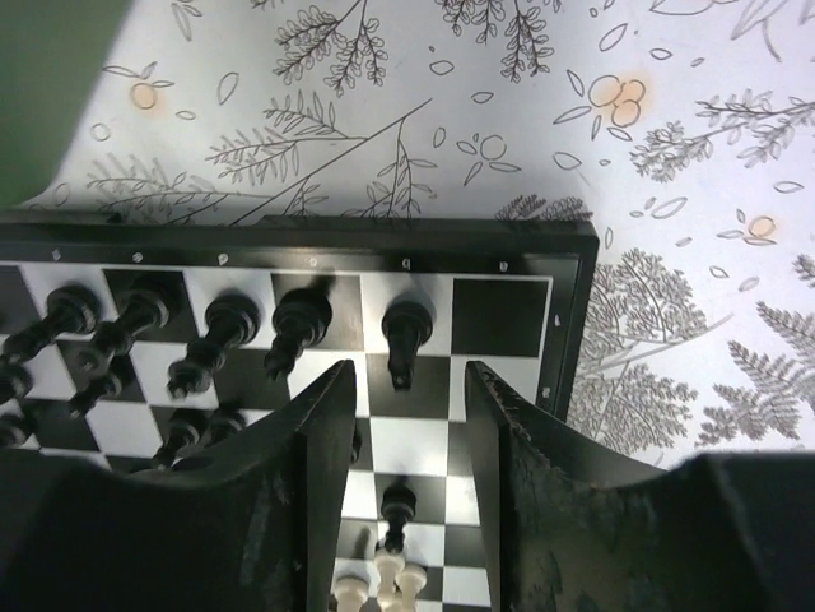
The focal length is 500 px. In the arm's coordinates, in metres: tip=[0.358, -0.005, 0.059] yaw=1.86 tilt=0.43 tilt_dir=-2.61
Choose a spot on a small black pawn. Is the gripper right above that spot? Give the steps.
Small black pawn: pixel (405, 321)
Going straight down, the gripper lands at: (412, 351)
Gap right in the picture ≈ -0.003 m
Gap up in the picture ≈ 0.006 m
Picture right, in the arm's axes = (cos(yaw), sin(yaw)) = (cos(1.86), sin(1.86)) = (-0.285, 0.958)
Picture up, in the arm's axes = (-sin(yaw), cos(yaw)) = (-0.958, -0.285)
Move = gap right · picture right + gap up · picture up = -0.003 · (-0.285, 0.958) + 0.006 · (-0.958, -0.285) = (-0.005, -0.005) m
New position = tip + move = (0.358, -0.005) + (-0.005, -0.005) = (0.353, -0.010) m
Length of the move = √((-0.005)² + (-0.005)²) = 0.007 m
Lined up (within 0.02 m)? 0.007 < 0.02, so yes
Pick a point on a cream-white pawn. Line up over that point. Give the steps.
Cream-white pawn: pixel (349, 589)
Going straight down, the gripper lands at: (412, 351)
Gap right in the picture ≈ -0.037 m
Gap up in the picture ≈ -0.157 m
Picture right, in the arm's axes = (cos(yaw), sin(yaw)) = (cos(1.86), sin(1.86)) = (-0.285, 0.958)
Picture up, in the arm's axes = (-sin(yaw), cos(yaw)) = (-0.958, -0.285)
Move = gap right · picture right + gap up · picture up = -0.037 · (-0.285, 0.958) + (-0.157) · (-0.958, -0.285) = (0.161, 0.009) m
New position = tip + move = (0.358, -0.005) + (0.161, 0.009) = (0.519, 0.004) m
Length of the move = √(0.161² + 0.009²) = 0.161 m
Lined up already (within 0.02 m)? 0.161 ≥ 0.02, so no
